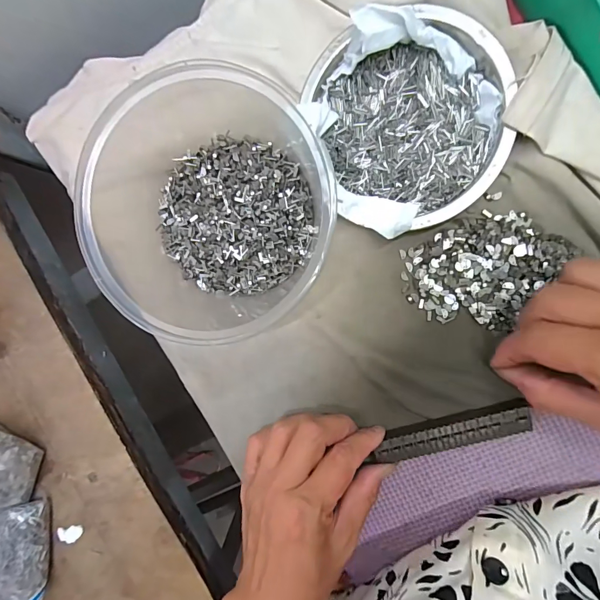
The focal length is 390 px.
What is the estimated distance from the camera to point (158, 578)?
10.91 inches

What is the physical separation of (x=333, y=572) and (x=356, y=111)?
27.4 cm

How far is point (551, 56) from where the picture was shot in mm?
205

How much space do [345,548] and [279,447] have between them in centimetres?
6.9

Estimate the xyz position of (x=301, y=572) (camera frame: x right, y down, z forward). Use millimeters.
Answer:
(1, 147, 211)

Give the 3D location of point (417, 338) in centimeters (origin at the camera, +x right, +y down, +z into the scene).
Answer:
(7.7, 2.5, 25.3)

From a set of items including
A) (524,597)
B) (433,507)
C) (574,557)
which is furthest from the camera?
(433,507)

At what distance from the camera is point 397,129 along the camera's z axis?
24.1cm

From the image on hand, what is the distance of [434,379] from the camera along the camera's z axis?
252 millimetres

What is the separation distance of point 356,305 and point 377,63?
15.1cm

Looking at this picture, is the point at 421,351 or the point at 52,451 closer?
the point at 421,351

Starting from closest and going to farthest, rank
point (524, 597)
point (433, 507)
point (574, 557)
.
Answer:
point (524, 597)
point (574, 557)
point (433, 507)

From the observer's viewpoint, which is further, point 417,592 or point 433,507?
point 433,507

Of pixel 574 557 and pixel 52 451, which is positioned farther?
pixel 52 451

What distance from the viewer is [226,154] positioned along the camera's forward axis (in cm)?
25.1

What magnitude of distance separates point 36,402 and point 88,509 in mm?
86

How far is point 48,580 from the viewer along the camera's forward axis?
290 mm

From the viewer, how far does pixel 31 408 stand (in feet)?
0.930

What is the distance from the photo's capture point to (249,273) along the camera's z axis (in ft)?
0.873

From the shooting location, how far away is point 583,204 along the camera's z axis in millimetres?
218

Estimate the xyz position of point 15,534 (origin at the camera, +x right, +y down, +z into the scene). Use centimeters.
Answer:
(-19.8, 16.3, 27.1)

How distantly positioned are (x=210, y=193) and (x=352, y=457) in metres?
0.183

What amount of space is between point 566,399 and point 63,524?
34.2 centimetres
